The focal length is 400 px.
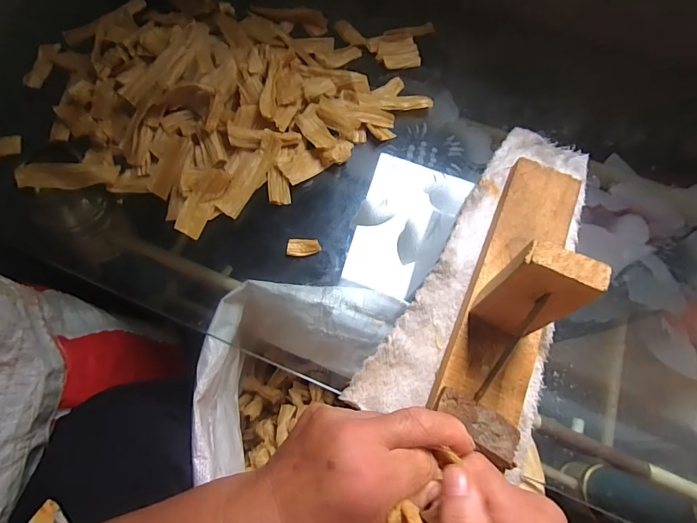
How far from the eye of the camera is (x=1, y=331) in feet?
0.865

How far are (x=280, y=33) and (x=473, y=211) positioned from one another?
29.5cm

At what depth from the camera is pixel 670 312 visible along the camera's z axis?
1.247 feet

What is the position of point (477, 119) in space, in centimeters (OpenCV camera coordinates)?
(13.6, -15.4, 44.5)

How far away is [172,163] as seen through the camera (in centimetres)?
36.2

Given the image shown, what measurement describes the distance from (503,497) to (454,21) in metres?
0.506

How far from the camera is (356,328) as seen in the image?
16.06 inches

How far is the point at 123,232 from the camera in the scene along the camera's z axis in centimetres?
44.9

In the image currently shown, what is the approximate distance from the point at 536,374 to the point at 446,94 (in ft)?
0.988

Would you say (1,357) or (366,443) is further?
(1,357)

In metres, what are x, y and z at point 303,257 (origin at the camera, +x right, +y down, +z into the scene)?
(-0.042, -0.005, 0.356)

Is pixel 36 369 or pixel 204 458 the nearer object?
pixel 36 369

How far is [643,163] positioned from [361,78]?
30.4 centimetres

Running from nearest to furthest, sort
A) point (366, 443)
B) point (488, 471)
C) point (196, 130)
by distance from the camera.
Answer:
1. point (366, 443)
2. point (488, 471)
3. point (196, 130)

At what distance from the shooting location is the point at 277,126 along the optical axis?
0.393 meters

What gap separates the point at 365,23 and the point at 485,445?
0.506m

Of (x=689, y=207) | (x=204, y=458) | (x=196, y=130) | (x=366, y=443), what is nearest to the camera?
(x=366, y=443)

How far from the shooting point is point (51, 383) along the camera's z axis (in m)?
0.305

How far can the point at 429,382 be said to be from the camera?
32.7 centimetres

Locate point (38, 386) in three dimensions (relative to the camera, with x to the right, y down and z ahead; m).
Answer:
(-0.244, 0.097, 0.291)

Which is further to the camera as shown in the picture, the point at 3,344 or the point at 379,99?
the point at 379,99

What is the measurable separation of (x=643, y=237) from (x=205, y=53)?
46.4 centimetres

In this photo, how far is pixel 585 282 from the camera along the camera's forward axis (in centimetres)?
23.9
